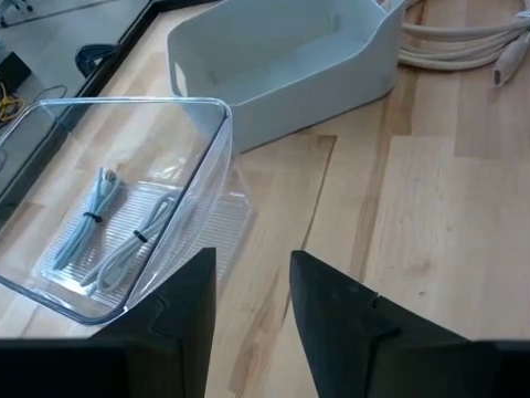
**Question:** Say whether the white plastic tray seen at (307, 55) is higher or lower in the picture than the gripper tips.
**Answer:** higher

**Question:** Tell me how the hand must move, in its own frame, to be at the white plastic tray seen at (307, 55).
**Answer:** 84 mm right; 73 mm up; 325 mm forward

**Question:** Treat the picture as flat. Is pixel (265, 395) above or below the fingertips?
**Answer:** below

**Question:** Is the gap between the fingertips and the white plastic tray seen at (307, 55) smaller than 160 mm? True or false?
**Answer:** false

